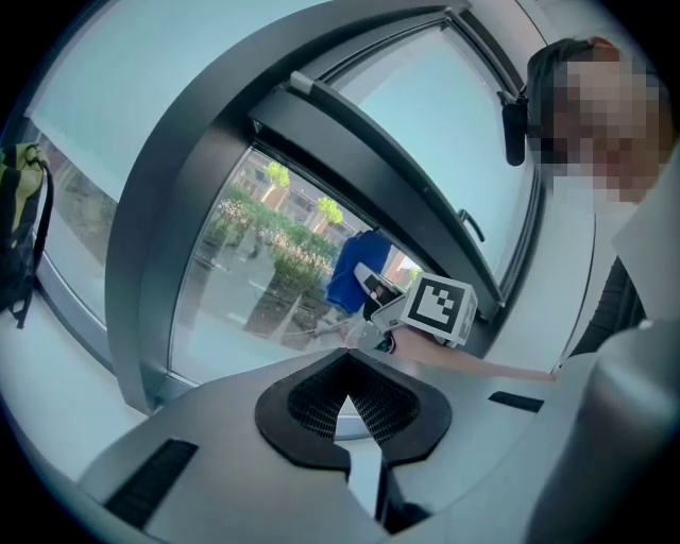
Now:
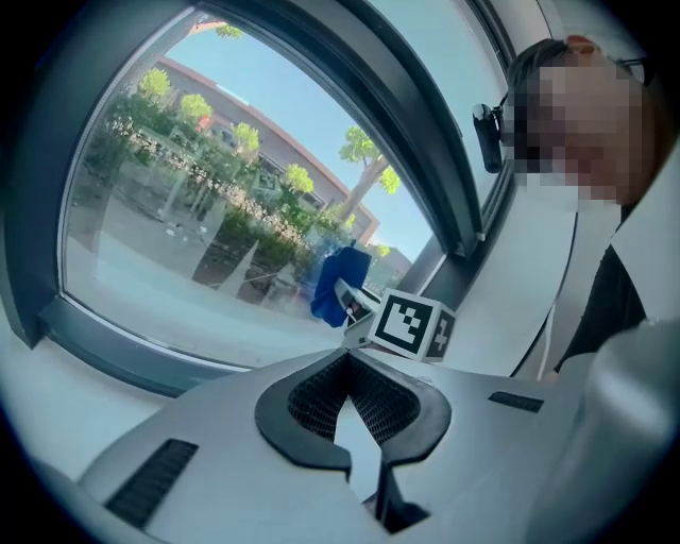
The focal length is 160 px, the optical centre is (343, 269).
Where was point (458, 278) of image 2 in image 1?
[482, 337]
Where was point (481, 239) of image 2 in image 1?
[502, 306]
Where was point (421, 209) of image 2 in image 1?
hidden
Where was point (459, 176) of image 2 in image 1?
[479, 276]
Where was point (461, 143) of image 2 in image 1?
[481, 260]
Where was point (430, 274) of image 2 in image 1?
hidden
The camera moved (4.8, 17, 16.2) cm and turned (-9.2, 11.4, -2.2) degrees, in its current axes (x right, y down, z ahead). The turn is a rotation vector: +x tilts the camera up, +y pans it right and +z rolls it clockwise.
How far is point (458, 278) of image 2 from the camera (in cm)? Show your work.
Same point in image 1: (482, 337)
Lens distortion: too large to triangulate
Depth by eye: about 44.8 cm
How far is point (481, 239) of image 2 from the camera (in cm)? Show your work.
Same point in image 1: (502, 306)
Lens distortion: too large to triangulate
Depth by eye: about 41.6 cm
